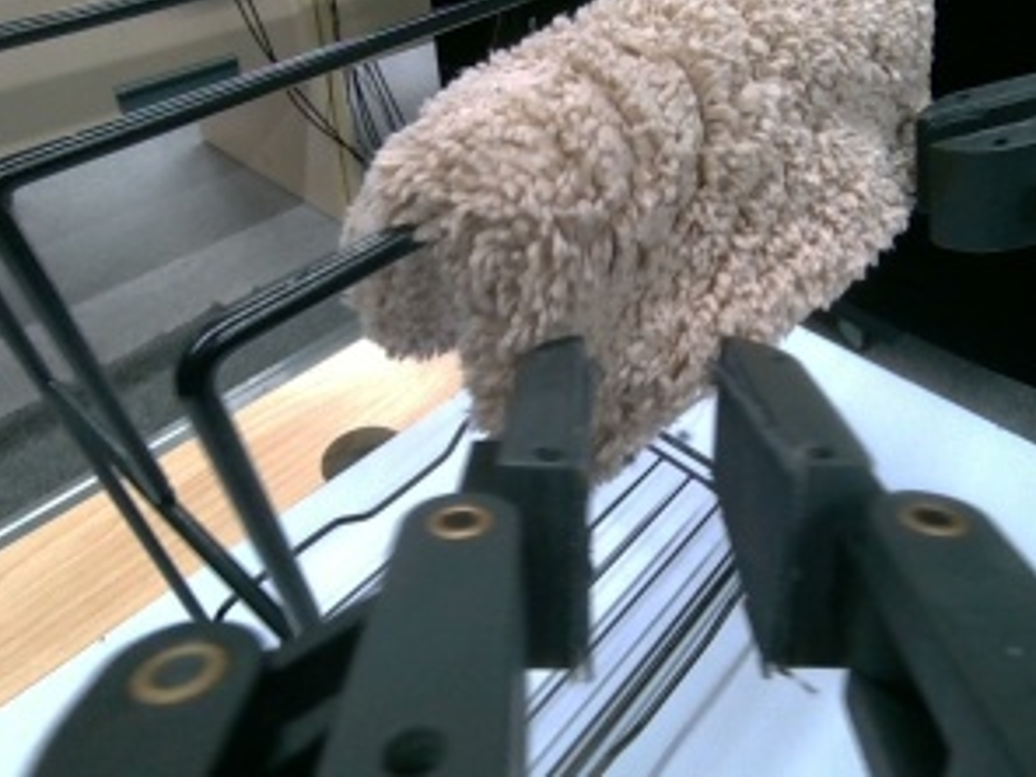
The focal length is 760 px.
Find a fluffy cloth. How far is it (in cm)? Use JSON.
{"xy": [649, 176], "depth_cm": 11.3}
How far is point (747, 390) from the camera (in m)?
0.094
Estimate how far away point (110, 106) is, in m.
1.198
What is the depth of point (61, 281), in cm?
146.3
